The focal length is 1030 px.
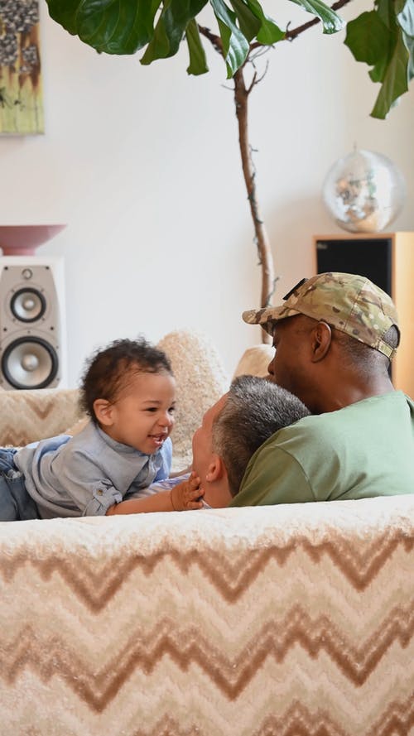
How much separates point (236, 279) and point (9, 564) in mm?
3880

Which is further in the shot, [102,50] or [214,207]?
[214,207]

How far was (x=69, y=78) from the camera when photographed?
472 cm

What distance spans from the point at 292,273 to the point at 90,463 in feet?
10.1

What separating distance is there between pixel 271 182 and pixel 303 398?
132 inches

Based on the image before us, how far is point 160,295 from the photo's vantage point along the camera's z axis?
487cm

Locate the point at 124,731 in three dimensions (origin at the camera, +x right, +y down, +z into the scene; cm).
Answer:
(-9, 40, 114)

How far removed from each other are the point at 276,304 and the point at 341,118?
932 mm

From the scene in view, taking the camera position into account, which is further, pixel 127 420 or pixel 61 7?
pixel 127 420

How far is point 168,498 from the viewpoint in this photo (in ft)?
5.67

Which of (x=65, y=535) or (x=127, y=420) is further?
(x=127, y=420)

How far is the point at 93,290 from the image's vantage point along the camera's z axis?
4.82m

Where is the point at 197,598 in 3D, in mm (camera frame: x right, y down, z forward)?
(-11, 254, 1135)

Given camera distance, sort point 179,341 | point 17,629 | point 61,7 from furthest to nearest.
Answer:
1. point 179,341
2. point 61,7
3. point 17,629

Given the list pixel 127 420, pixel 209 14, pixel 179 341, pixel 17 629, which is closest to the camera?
pixel 17 629

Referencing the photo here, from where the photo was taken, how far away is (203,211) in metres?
4.86

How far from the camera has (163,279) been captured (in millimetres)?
4867

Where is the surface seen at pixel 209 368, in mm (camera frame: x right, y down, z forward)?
(8, 2, 2684)

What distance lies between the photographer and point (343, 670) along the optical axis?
119 cm

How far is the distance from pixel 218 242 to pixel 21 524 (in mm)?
3835

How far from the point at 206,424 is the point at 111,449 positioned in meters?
0.51

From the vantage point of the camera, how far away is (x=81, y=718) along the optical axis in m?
1.12

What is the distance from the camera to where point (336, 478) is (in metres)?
1.31
